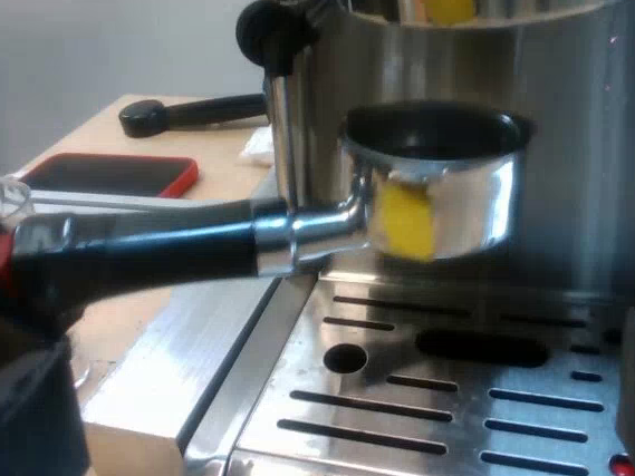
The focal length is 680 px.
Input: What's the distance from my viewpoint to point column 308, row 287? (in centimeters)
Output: 34.6 centimeters
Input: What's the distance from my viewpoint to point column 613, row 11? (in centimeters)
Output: 25.2 centimeters
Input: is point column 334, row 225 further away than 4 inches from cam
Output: yes
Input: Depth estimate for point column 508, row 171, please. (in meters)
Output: 0.203 meters
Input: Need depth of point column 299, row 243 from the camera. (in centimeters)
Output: 21.6 centimeters
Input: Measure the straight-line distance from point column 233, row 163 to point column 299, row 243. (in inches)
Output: 15.6 inches
